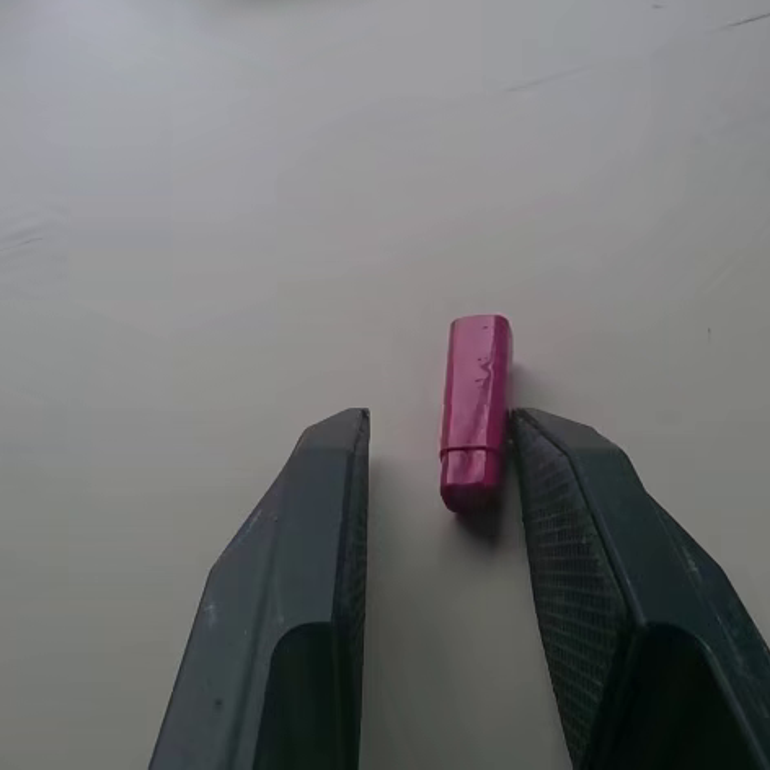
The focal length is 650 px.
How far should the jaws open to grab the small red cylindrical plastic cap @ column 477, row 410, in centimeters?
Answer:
1.0 centimeters.
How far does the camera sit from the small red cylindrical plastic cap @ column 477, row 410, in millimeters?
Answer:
102 millimeters.
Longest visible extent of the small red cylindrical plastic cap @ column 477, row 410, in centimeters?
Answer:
3.4 centimeters.
